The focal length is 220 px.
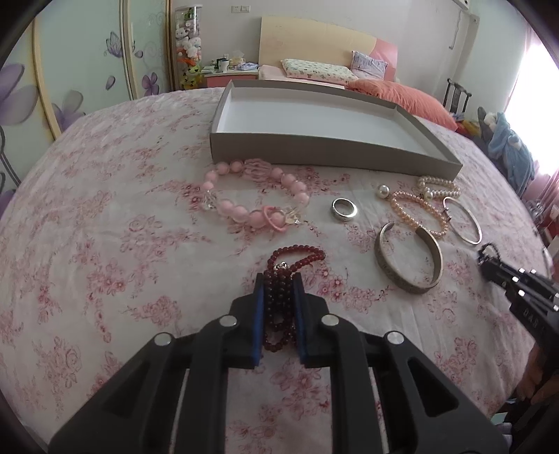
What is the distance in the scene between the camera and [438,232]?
0.17m

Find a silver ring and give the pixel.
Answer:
(343,210)

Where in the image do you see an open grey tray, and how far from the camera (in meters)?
[314, 150], 0.190 meters

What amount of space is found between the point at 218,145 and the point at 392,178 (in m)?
0.19

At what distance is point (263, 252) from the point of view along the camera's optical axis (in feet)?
0.47

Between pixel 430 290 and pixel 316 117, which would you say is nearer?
pixel 430 290

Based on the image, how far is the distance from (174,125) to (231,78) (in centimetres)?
172.4

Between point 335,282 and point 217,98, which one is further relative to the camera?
point 217,98

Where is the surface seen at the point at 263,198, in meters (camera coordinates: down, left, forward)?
(-0.024, 0.012, 0.174)

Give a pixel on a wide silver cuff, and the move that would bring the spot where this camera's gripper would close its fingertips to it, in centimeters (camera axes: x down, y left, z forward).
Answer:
[406,260], offset (-0.8, -10.4, 1.9)

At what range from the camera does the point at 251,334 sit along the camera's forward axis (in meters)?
0.07

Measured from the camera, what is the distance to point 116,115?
0.29 m

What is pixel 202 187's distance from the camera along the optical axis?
165mm

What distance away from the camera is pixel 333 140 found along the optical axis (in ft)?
0.59

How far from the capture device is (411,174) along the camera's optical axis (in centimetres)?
22.1

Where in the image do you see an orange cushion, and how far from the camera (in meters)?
(401, 98), 0.938 meters

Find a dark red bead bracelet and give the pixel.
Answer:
(296,254)

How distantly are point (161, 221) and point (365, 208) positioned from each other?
171mm

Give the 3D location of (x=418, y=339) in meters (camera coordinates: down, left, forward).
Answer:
(0.078, -0.097, 0.111)

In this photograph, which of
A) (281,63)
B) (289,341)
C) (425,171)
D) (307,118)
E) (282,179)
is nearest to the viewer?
(289,341)

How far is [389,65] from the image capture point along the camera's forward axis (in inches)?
62.95

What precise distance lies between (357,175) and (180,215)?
172 millimetres

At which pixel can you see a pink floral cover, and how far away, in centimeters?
(105,244), 13.0 centimeters
